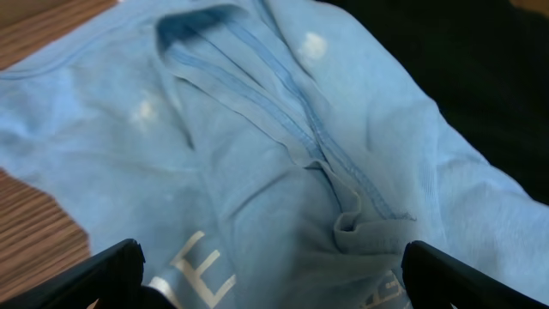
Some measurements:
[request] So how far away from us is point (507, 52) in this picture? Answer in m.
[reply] 0.147 m
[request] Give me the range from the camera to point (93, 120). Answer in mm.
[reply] 151 mm
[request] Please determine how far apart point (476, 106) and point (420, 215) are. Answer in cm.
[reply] 6.5 cm
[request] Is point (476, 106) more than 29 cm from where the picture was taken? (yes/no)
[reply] no
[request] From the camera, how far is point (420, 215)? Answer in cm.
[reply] 12.5 cm
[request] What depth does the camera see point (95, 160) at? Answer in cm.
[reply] 14.4 cm
